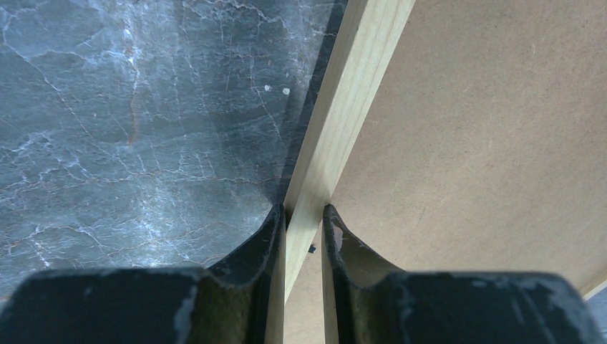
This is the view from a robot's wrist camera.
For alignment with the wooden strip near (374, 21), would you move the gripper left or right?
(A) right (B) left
(A)
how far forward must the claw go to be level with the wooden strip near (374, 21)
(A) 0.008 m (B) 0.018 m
(B)
